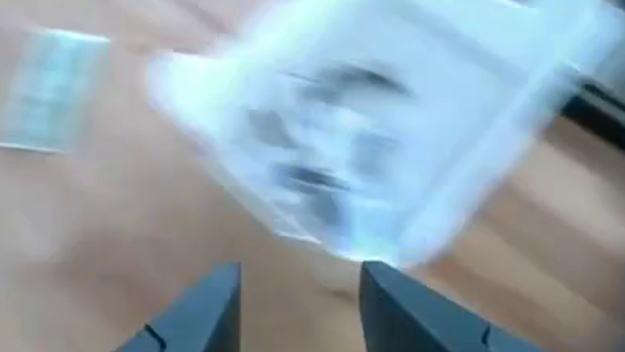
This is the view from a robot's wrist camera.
(1) If I drew a straight line from the point at [483, 214] to the point at [130, 129], how long would it be, in m?
Solution: 0.207 metres.
(2) From the camera's viewpoint, is the point at [483, 214] closer in than the point at [468, 183]? Reply YES or NO.
Solution: NO.
(3) distance from camera to the point at [541, 214], in m?
Solution: 0.301 metres.
(4) The point at [270, 297] nearer to the lens than the point at [463, 72]? Reply YES or NO.
Solution: YES.
